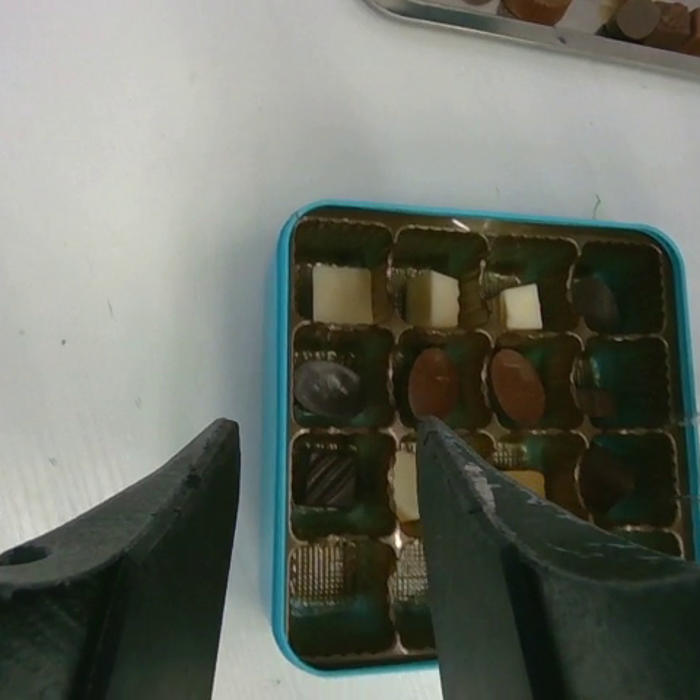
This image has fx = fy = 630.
**Question:** How far is the teal box @ 344,576 away from the chocolate @ 516,382? Reply in plain English.
**Answer:** 11.6 centimeters or so.

**Question:** Report the longest visible dimension of the chocolate @ 516,382. Reply in plain English.
**Answer:** My estimate is 3.7 centimeters.

